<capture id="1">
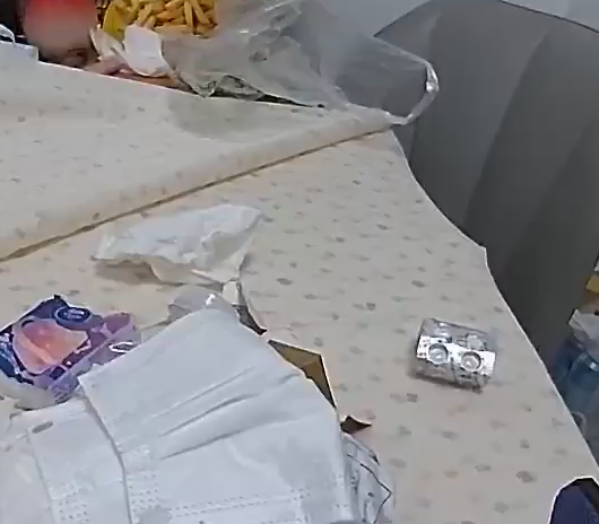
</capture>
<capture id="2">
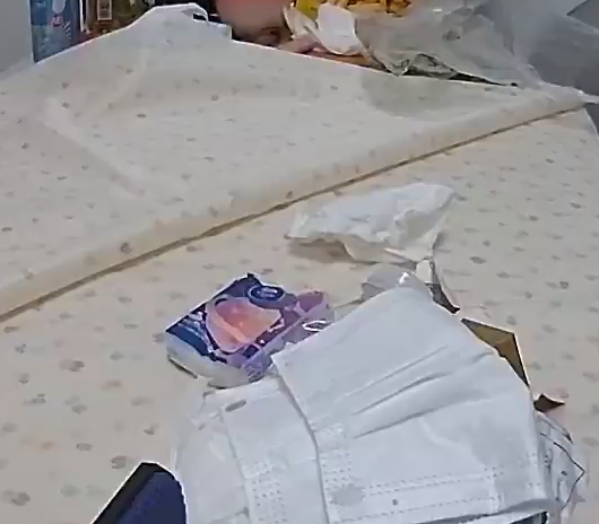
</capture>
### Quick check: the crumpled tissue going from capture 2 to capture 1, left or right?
left

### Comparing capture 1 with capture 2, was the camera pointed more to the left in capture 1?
no

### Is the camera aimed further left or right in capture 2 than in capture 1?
left

